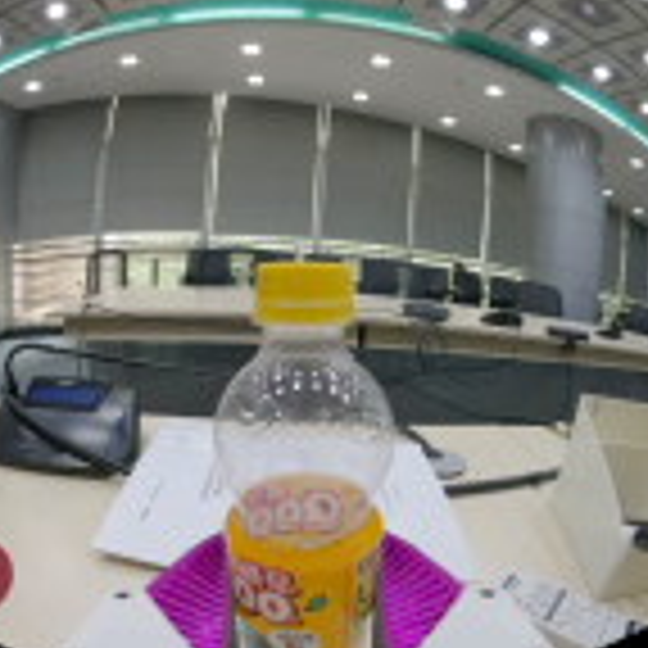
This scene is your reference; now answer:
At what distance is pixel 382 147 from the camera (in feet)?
17.12

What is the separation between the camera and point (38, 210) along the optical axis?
12.839 ft

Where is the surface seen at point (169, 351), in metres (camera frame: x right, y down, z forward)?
(-0.708, 0.111, 1.730)

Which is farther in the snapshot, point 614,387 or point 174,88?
point 174,88

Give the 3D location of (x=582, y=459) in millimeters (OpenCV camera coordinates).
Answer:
(241, 114, 291)

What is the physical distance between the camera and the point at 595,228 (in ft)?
11.63

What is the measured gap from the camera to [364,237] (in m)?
5.40

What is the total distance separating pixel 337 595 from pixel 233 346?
71.73 inches

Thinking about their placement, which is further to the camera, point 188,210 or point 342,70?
point 188,210

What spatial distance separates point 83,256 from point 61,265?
1.125 feet

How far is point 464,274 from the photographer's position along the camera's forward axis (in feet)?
19.12

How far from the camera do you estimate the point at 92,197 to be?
4154 mm

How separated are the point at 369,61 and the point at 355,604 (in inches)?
169.25

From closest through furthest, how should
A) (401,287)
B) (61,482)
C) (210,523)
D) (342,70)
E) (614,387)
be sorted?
(210,523), (61,482), (614,387), (342,70), (401,287)

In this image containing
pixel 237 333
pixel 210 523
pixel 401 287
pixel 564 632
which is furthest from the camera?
pixel 401 287

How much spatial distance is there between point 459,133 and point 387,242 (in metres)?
2.10

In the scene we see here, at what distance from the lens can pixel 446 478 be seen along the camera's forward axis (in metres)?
0.39

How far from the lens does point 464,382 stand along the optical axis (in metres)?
1.90

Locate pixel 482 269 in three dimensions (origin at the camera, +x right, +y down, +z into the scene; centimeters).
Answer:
(258.0, -94.8, 609.0)

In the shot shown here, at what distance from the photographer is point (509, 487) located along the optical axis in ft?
1.21

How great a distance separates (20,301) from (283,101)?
4314 mm

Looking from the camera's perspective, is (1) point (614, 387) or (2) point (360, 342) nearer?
(2) point (360, 342)

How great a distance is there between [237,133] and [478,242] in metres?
3.94
